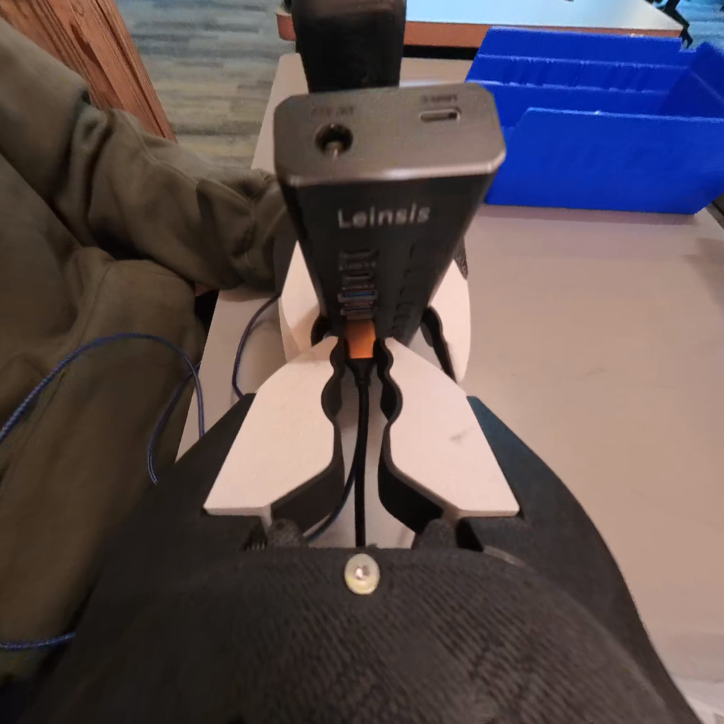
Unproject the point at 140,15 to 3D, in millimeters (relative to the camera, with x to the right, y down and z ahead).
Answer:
(-1877, -2930, 2570)

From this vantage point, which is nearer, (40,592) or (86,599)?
(40,592)

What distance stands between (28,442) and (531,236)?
46.9 centimetres

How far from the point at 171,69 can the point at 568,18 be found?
2713mm

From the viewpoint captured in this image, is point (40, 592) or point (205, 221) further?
point (205, 221)

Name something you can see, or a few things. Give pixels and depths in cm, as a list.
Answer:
- grey table (587, 352): 27.8 cm
- blue bin (607, 137): 29.8 cm
- orange USB plug (360, 341): 14.2 cm

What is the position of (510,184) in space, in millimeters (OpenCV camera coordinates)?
(170, -204, 349)

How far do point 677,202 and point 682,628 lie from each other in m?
0.434

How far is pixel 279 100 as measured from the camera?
0.487m

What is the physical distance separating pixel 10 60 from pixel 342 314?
12.15 inches

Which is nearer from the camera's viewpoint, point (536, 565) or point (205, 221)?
point (536, 565)

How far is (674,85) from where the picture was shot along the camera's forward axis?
1.359ft

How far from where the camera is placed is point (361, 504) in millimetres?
155

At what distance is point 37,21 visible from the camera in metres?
0.496

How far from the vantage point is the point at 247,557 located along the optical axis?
52 millimetres

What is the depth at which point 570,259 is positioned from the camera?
33.5cm

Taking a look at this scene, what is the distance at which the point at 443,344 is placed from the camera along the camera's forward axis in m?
0.149

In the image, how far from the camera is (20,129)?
8.61 inches
